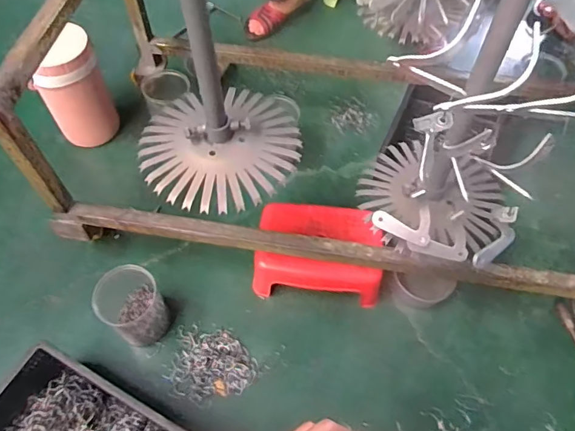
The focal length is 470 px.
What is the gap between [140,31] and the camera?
3.409ft

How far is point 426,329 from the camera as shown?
918 millimetres

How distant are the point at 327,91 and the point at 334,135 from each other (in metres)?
0.18

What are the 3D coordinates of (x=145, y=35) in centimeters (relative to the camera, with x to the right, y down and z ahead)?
(-31.6, -40.1, 105.0)

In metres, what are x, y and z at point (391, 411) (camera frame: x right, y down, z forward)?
(0.179, 0.340, 0.817)

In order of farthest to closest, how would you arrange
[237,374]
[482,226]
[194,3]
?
[237,374] → [482,226] → [194,3]

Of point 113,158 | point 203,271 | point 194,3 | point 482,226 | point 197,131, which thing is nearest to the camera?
point 194,3

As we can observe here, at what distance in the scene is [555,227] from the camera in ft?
3.46

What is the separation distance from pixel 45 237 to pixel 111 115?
0.34 meters

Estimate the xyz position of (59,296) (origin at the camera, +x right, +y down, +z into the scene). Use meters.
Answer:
(-0.441, 0.157, 0.910)

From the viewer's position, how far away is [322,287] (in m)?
0.89

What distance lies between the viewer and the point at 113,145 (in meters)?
1.17

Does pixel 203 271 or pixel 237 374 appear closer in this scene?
pixel 237 374

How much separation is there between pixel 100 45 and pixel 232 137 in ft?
3.70

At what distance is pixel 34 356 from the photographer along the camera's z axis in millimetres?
743

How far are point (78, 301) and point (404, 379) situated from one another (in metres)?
0.62

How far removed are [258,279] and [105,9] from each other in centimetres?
105.9

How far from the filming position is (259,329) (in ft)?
2.91

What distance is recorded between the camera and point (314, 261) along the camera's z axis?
0.85 meters

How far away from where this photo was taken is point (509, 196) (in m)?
1.13

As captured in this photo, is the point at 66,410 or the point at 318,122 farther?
the point at 318,122

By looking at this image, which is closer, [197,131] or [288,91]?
[197,131]

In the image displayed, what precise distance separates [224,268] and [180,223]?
192 mm
